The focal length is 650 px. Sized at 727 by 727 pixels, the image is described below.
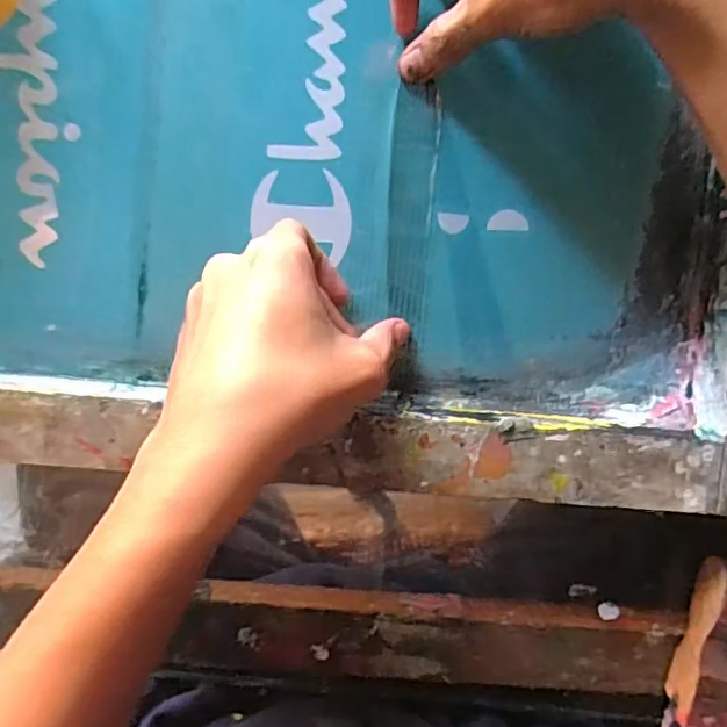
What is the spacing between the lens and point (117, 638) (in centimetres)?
22.7

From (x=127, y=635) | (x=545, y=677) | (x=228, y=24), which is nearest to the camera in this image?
(x=127, y=635)

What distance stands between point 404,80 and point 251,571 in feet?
1.058

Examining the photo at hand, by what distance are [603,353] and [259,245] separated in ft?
0.604

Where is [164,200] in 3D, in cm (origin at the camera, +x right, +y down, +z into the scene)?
(-10.1, -8.3, 33.1)

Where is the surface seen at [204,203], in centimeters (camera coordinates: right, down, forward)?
(-8.1, -8.2, 33.3)

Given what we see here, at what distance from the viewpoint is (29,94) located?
1.073ft

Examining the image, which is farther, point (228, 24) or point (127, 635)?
point (228, 24)

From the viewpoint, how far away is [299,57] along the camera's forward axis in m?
0.325

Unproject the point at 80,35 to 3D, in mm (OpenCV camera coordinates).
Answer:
(-141, -163, 324)

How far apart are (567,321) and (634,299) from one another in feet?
0.117

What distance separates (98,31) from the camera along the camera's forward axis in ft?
1.059

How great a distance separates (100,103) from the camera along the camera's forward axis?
328 millimetres

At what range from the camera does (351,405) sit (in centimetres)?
26.7

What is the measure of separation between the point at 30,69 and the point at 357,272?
0.192 metres

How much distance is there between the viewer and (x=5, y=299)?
334 mm

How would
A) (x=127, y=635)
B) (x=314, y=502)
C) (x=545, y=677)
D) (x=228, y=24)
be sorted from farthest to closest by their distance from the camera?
(x=314, y=502) → (x=545, y=677) → (x=228, y=24) → (x=127, y=635)

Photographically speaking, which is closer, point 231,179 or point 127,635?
point 127,635

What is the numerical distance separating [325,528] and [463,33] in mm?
370

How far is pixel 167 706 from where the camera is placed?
34.5 centimetres

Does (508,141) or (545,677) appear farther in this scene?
(545,677)

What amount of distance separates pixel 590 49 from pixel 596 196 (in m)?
0.070

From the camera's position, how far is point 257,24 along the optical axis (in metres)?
0.322
